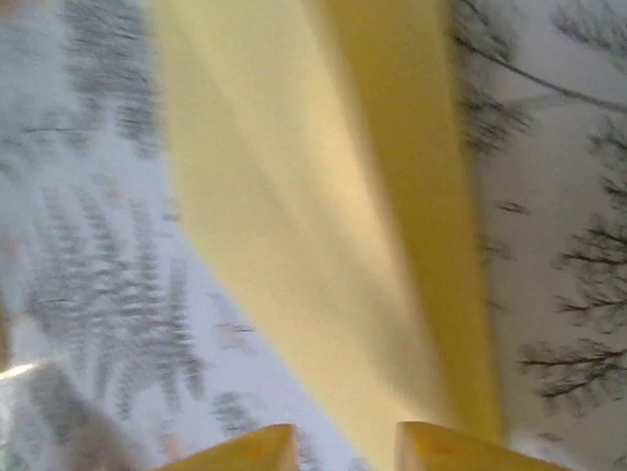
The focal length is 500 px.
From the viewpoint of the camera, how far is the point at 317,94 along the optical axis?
0.11 meters

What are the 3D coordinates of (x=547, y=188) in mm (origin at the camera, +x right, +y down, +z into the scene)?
(40, -8, 84)

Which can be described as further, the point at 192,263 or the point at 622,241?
the point at 192,263

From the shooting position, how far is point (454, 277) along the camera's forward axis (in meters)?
0.10

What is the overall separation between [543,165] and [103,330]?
188 mm

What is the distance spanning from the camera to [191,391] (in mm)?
174

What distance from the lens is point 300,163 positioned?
119 mm

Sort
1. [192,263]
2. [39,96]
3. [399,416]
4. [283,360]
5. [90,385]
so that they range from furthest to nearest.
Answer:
[90,385] → [39,96] → [192,263] → [283,360] → [399,416]

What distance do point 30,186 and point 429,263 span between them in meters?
0.21

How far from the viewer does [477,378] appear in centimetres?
9.6

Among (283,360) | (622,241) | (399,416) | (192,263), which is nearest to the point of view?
(622,241)

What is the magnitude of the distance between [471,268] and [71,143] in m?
0.17

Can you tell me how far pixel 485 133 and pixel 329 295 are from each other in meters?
0.05

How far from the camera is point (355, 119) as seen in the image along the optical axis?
104 millimetres

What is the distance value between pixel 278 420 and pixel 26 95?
0.18 m

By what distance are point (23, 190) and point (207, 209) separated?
14.2cm

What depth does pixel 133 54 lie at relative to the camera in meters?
0.16

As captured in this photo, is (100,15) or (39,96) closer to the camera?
(100,15)

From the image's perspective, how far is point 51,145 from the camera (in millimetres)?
213

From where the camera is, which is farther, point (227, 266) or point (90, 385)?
point (90, 385)

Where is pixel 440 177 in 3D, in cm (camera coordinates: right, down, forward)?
(2.4, -1.1, 9.5)

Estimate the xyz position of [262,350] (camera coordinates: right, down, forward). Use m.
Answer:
(-0.014, 0.033, 0.144)

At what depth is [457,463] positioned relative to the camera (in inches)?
2.77
